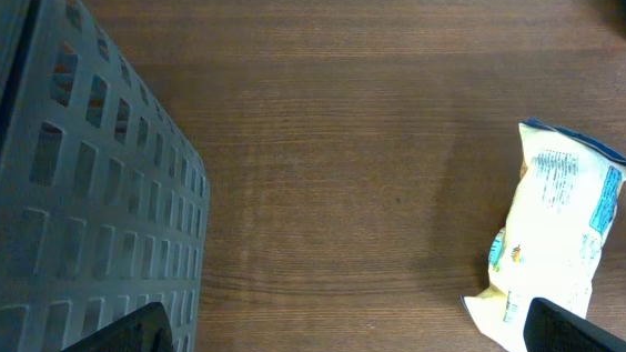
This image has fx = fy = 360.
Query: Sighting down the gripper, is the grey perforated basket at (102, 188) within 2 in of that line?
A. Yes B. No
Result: B. No
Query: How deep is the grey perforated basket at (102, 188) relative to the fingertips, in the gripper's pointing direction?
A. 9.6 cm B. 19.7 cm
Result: A. 9.6 cm
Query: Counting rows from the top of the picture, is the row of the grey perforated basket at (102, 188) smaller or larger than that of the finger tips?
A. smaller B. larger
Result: A. smaller
